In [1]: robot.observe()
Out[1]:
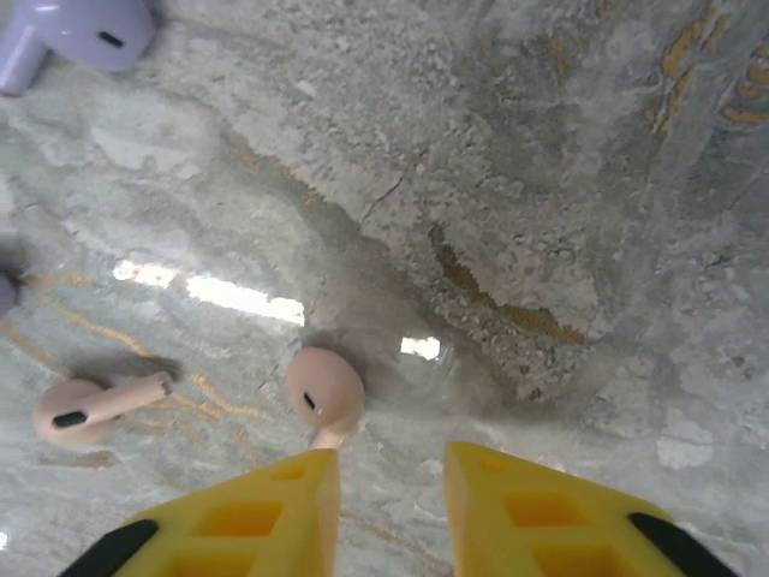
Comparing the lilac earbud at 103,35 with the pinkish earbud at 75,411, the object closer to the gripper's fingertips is the pinkish earbud.
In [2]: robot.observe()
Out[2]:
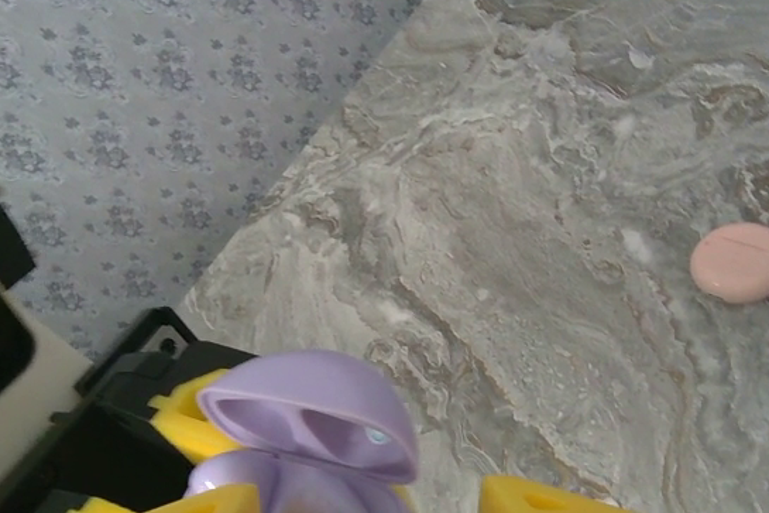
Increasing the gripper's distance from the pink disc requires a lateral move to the left.
